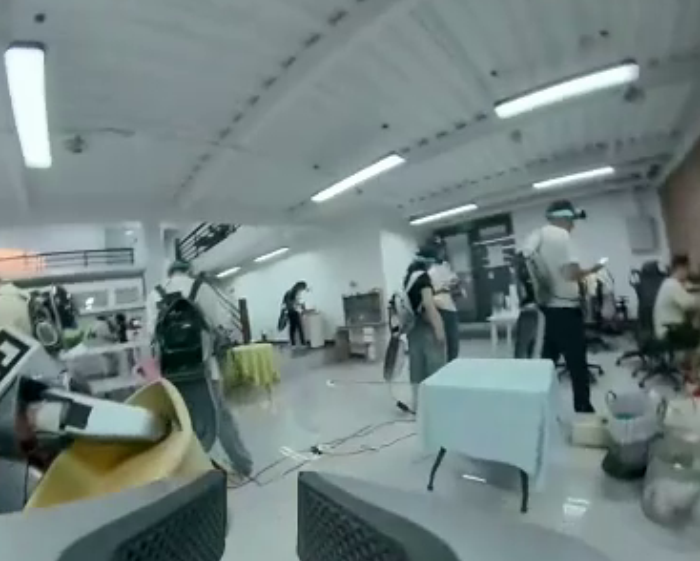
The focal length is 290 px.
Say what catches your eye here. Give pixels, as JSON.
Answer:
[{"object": "tray", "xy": [105, 453]}]

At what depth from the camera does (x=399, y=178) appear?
4.736m

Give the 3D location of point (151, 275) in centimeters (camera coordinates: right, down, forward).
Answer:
(-254.7, -14.9, 319.7)

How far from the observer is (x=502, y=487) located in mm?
1418

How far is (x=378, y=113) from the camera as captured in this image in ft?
9.584

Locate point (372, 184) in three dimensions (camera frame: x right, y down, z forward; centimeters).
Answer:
(40.1, -155.6, 482.3)

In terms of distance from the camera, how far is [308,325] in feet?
18.661

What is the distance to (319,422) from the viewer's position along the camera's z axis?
2.647 m

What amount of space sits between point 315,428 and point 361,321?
125.53 inches

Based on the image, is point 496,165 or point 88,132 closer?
point 88,132

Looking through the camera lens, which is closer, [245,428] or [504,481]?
[504,481]

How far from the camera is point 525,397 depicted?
1.220m

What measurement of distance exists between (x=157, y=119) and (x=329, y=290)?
167.34 inches

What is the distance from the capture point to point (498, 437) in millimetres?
1263

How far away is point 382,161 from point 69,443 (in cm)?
330.0

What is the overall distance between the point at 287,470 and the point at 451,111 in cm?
372.2

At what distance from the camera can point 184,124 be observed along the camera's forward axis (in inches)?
90.38

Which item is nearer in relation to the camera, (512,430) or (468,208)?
(512,430)
